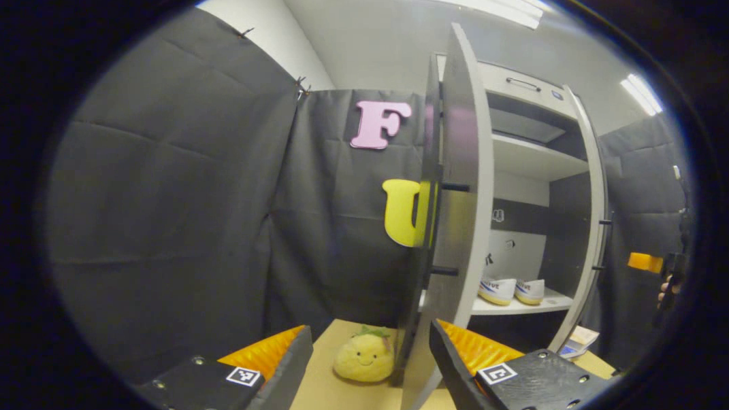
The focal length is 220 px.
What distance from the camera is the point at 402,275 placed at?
937mm

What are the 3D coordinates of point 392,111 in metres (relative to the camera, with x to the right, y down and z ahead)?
(0.146, -0.577, 1.066)

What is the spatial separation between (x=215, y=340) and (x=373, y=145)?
122.1 centimetres

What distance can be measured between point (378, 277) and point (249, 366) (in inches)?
36.97

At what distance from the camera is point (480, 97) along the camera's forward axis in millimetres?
195

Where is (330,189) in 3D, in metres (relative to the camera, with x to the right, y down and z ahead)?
(-0.162, -0.086, 1.023)

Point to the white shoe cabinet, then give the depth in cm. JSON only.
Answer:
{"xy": [525, 158], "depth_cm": 49.7}

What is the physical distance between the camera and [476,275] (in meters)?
0.181

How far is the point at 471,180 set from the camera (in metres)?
0.215

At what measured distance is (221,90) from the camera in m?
0.574

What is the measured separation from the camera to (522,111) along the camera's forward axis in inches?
19.37

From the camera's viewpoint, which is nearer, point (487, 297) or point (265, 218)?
point (487, 297)

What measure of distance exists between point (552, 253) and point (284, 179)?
1.221 meters

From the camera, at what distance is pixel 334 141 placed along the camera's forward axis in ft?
3.481

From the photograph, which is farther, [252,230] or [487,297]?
[252,230]

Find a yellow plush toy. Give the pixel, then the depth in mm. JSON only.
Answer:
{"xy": [363, 357], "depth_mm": 544}

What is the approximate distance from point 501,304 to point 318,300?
0.815 metres

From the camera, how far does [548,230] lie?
0.606 m
